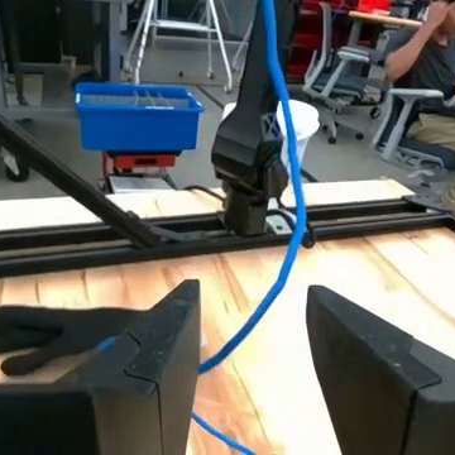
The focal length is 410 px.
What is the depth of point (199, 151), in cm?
267.7
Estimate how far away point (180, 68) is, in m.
4.35
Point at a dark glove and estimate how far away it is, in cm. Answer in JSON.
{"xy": [62, 333], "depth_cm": 36.5}
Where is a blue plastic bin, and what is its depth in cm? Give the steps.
Location: (135, 118)
Edges: (78, 117), (199, 117)
Span in pixels = 199 - 78 = 121 px
Real span ≈ 52.2 cm
Depth = focal length × real span / span in pixels = 410 × 52.2 / 121 = 176.9 cm
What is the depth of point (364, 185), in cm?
78.5
